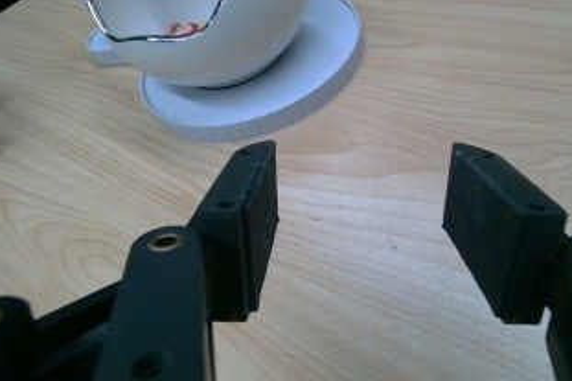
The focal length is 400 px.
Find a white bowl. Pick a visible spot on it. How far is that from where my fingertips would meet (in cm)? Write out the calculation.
Where the fingertips would meet: pixel (362, 183), depth ≈ 11.2 cm
White bowl: pixel (197, 0), depth ≈ 29.2 cm
Forward = object depth - fingertip depth = 29.2 - 11.2 = 18.0 cm
Right of the fingertips ≈ -10.6 cm
Down from the fingertips ≈ -12.3 cm
Straight-line distance = √(forward² + right² + down²) = √(18.0² + (-10.6)² + (-12.3)²) = 24.2 cm
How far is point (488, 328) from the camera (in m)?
0.16
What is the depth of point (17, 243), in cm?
23.6
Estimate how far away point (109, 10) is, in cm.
24.7
